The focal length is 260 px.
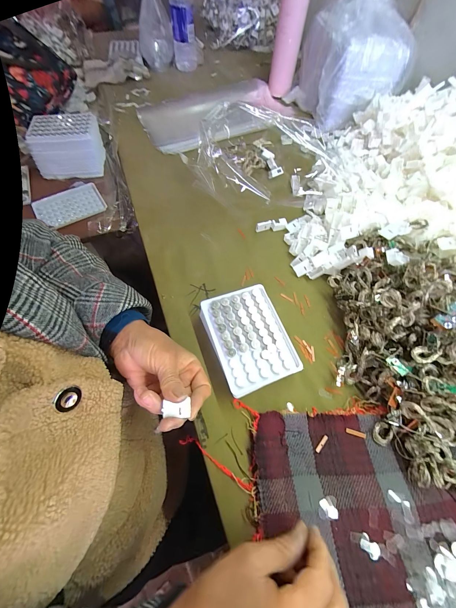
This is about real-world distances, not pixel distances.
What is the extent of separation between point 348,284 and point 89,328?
34.3cm

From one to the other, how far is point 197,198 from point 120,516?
49.2cm

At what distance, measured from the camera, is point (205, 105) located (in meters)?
0.614

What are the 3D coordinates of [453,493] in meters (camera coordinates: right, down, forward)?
(0.239, 0.200, 0.274)

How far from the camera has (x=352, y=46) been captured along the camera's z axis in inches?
19.15

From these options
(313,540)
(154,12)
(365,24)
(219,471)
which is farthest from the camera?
(154,12)

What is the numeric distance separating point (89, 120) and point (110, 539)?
29.36 inches

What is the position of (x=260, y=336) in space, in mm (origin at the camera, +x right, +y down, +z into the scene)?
(43, 41, 332)

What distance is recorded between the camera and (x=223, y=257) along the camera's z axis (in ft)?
1.436

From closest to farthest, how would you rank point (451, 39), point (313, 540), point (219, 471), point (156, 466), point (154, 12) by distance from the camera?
point (313, 540) < point (219, 471) < point (156, 466) < point (451, 39) < point (154, 12)

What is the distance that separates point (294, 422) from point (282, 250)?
0.900 feet

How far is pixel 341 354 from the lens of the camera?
35.6 centimetres

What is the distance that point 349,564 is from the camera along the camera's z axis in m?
0.245

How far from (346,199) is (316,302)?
202 millimetres

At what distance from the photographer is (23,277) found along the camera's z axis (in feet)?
0.788

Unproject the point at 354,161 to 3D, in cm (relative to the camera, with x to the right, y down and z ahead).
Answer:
(26.0, -29.2, 51.6)

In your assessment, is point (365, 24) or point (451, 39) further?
point (365, 24)

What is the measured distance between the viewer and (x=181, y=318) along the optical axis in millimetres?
378

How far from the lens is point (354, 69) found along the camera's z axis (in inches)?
19.88

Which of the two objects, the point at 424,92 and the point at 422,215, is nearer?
the point at 422,215

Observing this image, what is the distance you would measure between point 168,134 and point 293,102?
1.149 ft

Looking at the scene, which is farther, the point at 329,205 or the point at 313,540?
the point at 329,205

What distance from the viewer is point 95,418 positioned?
9.53 inches
